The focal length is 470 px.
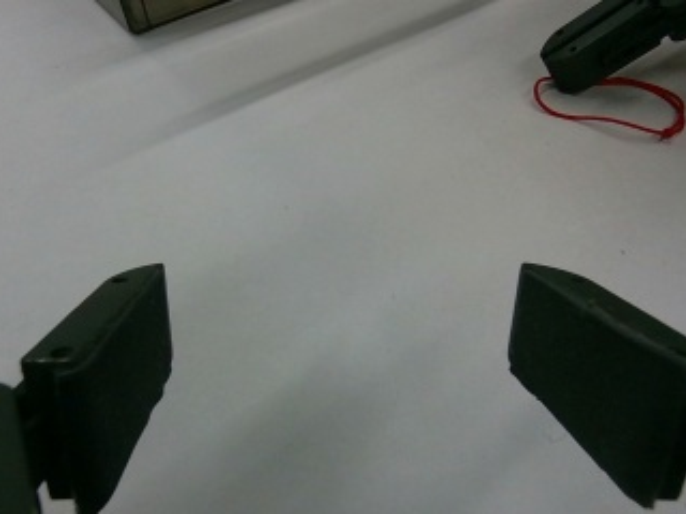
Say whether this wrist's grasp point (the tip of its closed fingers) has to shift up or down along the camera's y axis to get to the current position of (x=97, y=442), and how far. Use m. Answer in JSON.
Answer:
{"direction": "down", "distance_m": 0.017}

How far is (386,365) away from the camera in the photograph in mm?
152

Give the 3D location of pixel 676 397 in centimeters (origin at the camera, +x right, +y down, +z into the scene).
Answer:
(4.5, 1.9, 6.7)

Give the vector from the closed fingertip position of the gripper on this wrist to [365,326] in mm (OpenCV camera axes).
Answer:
(8, 16, 46)

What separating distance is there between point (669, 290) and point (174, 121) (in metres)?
0.215

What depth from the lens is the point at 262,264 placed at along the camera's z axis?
17.2cm

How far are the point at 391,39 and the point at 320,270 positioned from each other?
16.0cm

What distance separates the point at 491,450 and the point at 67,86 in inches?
10.02

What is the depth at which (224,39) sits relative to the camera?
260 mm

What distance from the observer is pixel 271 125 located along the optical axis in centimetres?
21.8

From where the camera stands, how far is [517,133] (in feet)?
0.724

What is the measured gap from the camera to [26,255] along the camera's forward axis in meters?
0.169

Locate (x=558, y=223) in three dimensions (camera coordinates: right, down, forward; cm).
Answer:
(8.4, -1.3, 19.0)

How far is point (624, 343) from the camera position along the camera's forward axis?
0.073m

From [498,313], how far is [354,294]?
0.163 feet

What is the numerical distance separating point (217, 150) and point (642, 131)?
195 mm

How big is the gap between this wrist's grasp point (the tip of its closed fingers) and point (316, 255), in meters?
0.063

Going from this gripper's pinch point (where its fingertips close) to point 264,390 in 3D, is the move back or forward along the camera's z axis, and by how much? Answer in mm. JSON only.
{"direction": "forward", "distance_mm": 31}

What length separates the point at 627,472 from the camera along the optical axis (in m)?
0.075

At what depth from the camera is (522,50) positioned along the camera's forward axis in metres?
0.262

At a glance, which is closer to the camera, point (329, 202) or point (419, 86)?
point (329, 202)

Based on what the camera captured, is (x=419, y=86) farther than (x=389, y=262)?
Yes

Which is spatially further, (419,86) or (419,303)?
(419,86)

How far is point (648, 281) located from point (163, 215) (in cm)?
18.4

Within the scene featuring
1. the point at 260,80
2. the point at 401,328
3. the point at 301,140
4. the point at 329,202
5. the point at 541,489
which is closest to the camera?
the point at 541,489

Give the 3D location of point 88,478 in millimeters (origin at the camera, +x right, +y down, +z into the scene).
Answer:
(-34, 30, 59)

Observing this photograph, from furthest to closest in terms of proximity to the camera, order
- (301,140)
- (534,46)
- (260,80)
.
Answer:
(534,46)
(260,80)
(301,140)
